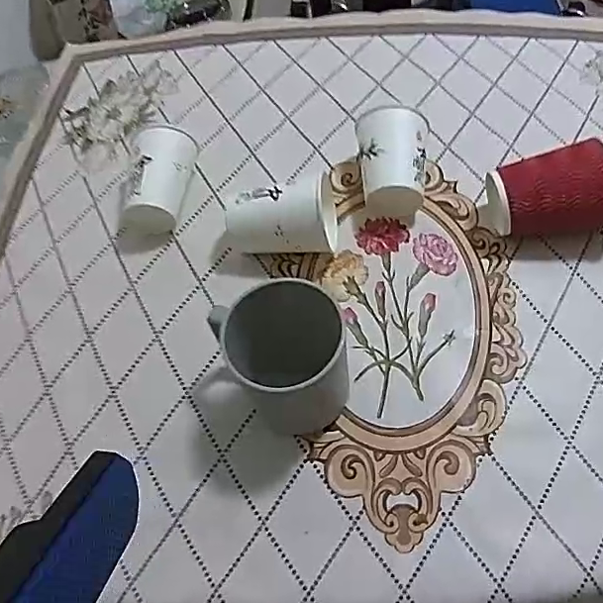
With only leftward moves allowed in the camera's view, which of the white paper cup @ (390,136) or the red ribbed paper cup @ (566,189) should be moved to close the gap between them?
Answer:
The red ribbed paper cup.
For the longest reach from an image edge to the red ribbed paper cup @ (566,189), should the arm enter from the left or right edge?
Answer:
Left.
